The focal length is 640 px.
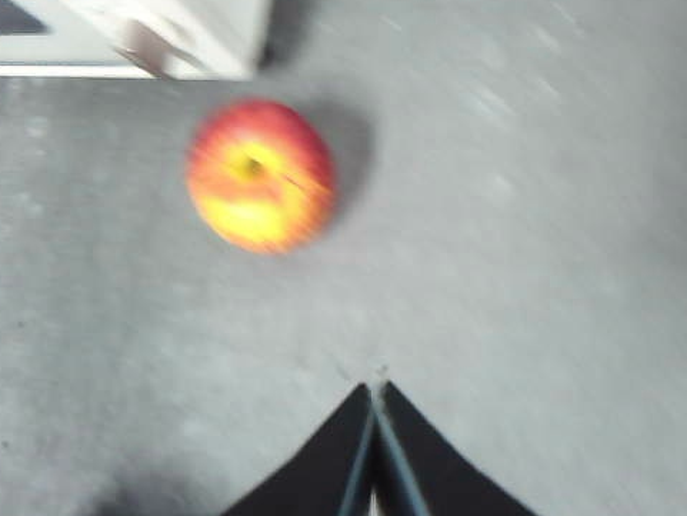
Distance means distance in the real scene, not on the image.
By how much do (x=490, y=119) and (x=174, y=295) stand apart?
207 millimetres

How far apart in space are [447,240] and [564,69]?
0.357 ft

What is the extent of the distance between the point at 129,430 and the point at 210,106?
0.200m

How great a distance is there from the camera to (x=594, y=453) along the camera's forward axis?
0.294 meters

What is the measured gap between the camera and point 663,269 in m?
0.300

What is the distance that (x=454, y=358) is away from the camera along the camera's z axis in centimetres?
32.5

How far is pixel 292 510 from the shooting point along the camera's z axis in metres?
0.080

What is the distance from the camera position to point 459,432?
316 mm

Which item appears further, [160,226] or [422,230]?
[160,226]

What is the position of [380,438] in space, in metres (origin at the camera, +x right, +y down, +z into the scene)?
(0.006, 0.031, 0.109)

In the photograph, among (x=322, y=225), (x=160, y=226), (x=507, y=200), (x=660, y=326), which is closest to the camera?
(x=660, y=326)

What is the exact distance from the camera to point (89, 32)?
1.135 ft

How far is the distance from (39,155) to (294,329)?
22.1 cm

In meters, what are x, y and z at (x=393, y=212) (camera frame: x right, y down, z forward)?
(0.027, -0.025, 0.352)

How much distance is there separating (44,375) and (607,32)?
378 mm

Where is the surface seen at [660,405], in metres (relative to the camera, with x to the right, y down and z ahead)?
(0.146, 0.068, 0.288)

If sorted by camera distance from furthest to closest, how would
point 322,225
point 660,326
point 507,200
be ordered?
point 322,225
point 507,200
point 660,326

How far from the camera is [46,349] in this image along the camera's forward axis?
407mm

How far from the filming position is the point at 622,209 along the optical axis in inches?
12.27

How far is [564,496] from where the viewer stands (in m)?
0.294

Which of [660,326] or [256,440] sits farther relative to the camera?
[256,440]

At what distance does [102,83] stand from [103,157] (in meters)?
0.052

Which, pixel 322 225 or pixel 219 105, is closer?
pixel 322 225
